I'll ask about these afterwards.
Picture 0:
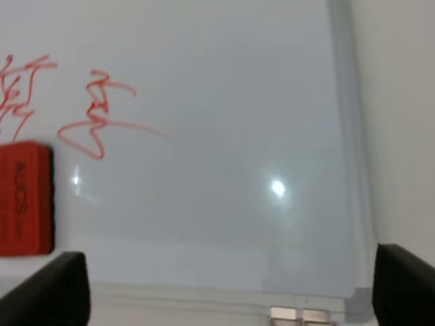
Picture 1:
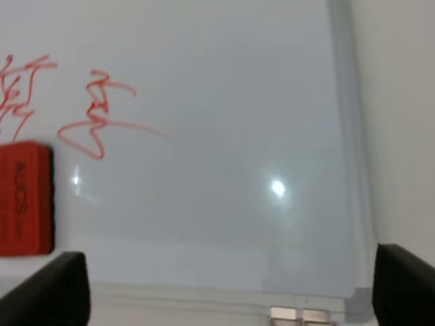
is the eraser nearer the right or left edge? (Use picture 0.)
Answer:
Left.
